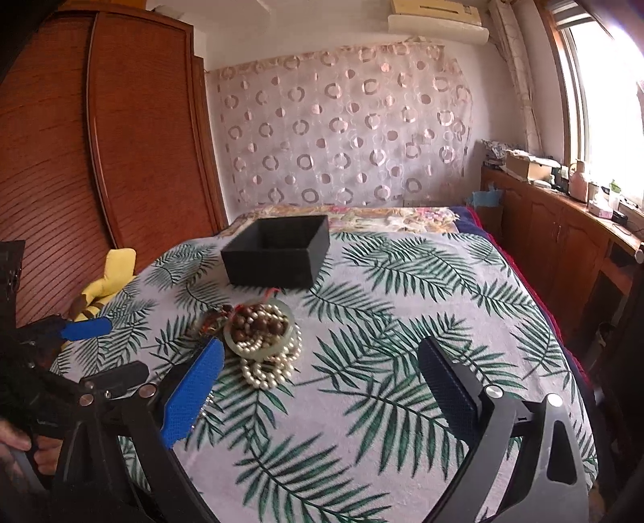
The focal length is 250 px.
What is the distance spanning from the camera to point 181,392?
0.069 metres

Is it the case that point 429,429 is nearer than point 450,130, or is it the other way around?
point 429,429

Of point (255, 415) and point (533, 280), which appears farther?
point (533, 280)

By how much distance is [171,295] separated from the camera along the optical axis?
1.127 ft

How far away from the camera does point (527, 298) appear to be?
23.5 cm

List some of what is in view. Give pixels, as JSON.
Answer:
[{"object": "wooden wardrobe", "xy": [121, 141]}]

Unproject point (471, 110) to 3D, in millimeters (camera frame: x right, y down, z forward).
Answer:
(1286, -1383, 1492)

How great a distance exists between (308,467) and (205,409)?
0.337ft

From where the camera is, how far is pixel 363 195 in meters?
2.117

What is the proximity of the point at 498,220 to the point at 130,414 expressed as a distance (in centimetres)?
204.7

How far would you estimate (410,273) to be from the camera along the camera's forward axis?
32.5cm

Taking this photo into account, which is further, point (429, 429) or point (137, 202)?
point (137, 202)

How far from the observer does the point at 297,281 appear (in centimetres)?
31.7

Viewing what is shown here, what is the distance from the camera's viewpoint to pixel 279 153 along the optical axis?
2.041 metres

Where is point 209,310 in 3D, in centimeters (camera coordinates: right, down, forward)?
(-13.9, 4.8, 28.5)

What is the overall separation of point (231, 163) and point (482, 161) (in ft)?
7.724

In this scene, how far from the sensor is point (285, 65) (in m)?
1.595

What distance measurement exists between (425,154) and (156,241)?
204.5 centimetres
